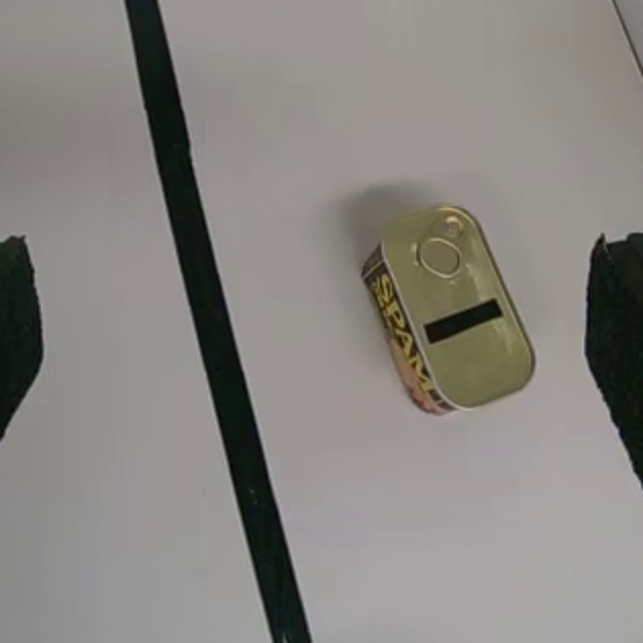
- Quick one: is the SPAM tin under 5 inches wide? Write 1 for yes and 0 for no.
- 1
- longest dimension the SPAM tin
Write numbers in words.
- four inches
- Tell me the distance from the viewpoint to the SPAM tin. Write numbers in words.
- fifteen inches
